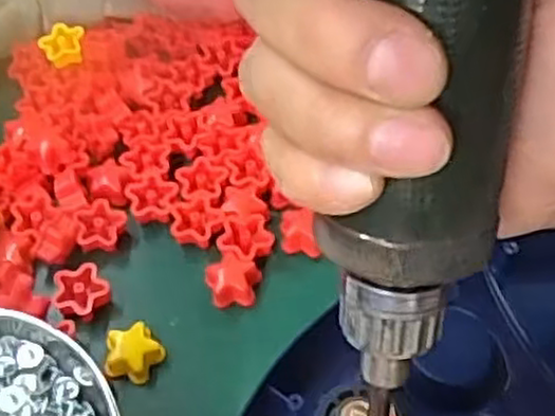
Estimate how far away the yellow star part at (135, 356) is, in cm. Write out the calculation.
Opposite edges: (138, 321), (137, 384)
Actual size ~ 2.8 cm
Size in pixels = sqrt((138 - 137)**2 + (384 - 321)**2) = 63 px
Focal length ~ 770 px
Distance from the camera = focal length * actual size / size in pixels = 770 * 2.8 / 63 = 34.2 cm
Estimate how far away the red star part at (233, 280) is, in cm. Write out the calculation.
Opposite edges: (204, 278), (262, 278)
Actual size ~ 2.7 cm
Size in pixels = 262 - 204 = 58 px
Distance from the camera = focal length * actual size / size in pixels = 770 * 2.7 / 58 = 35.8 cm
